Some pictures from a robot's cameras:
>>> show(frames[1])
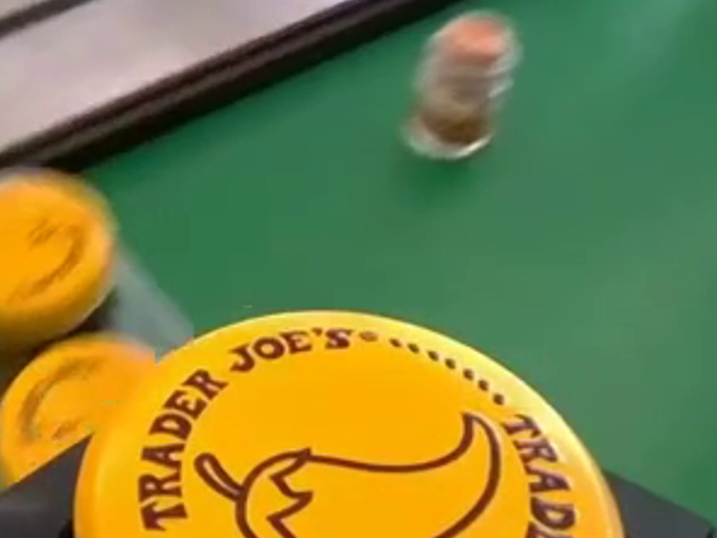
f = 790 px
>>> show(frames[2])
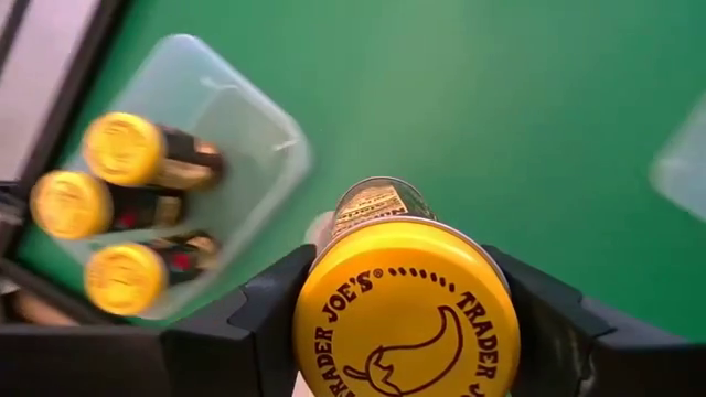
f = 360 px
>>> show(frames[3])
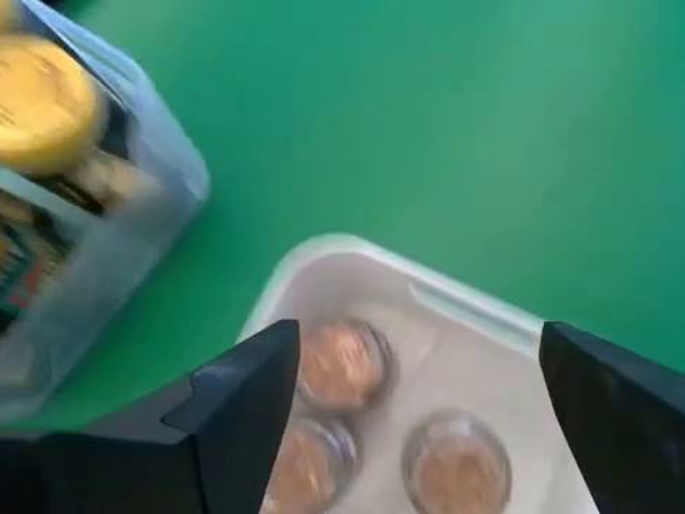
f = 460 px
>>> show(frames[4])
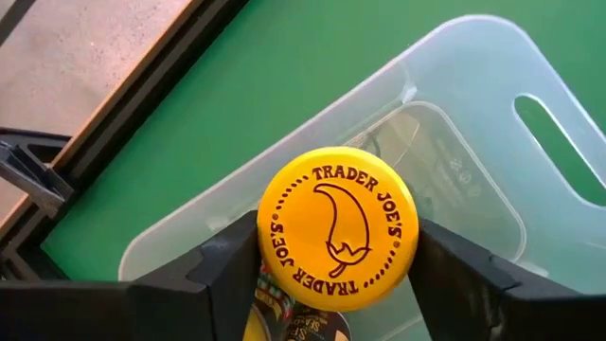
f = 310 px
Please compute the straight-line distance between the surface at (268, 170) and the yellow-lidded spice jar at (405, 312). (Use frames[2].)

roughly 11.5 inches

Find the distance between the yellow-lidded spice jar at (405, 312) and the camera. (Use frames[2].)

Maybe 2.8 inches.

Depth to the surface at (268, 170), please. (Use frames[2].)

13.5 inches.

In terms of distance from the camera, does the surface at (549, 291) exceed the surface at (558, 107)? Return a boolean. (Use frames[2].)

false

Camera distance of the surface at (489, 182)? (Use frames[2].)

It's roughly 12.6 inches from the lens.

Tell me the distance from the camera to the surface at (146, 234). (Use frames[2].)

About 13.4 inches.

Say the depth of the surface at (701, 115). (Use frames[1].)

The depth is 18.5 inches.

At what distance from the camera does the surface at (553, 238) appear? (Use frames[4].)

I'd say 7.2 inches.

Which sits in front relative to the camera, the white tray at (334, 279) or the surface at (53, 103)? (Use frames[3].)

The surface at (53, 103), I think.

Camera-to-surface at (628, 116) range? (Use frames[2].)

Somewhere near 12.1 inches.

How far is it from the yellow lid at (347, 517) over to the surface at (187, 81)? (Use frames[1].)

14.6 inches or so.

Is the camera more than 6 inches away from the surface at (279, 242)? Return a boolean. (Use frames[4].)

false

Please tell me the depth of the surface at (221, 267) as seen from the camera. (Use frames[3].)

Roughly 10.2 inches from the viewpoint.

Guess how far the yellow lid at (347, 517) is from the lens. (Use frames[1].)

I'd say 2.6 inches.

